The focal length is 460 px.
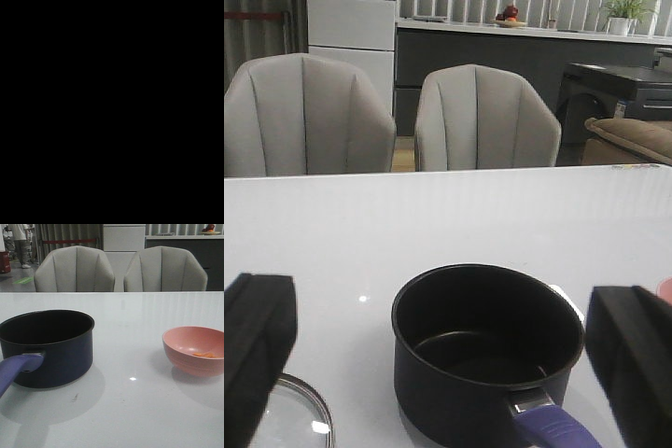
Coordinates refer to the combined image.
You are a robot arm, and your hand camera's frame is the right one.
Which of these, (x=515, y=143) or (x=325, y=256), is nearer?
(x=325, y=256)

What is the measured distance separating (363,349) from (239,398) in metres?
0.422

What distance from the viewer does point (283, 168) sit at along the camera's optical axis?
132.6 cm

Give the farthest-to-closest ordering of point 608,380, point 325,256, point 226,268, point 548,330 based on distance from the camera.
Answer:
point 325,256 → point 226,268 → point 548,330 → point 608,380

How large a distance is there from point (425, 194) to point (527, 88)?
0.749m

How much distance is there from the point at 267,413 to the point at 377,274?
0.780 ft

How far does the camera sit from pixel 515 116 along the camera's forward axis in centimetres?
144.9

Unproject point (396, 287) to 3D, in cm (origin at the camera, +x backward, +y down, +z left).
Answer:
(-58.7, 8.1, 6.6)

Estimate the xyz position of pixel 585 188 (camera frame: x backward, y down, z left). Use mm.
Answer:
(-958, -73, -288)

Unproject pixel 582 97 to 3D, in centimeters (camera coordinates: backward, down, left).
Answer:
(-228.0, -63.4, -67.6)

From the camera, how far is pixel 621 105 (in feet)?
6.688

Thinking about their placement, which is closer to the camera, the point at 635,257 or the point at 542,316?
the point at 542,316

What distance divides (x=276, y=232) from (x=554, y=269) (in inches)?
16.43

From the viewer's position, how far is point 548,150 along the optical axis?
4.675ft

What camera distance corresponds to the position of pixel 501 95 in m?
1.444

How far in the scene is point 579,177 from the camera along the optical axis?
1020 mm

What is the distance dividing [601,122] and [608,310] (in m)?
1.971

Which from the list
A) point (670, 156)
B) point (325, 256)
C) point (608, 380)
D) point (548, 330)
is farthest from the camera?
point (670, 156)

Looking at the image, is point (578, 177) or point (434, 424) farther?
point (578, 177)

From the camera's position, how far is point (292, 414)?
407 millimetres

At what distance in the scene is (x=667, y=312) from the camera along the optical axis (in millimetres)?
90

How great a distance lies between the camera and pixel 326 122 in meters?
1.332

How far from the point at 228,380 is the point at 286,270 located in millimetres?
561
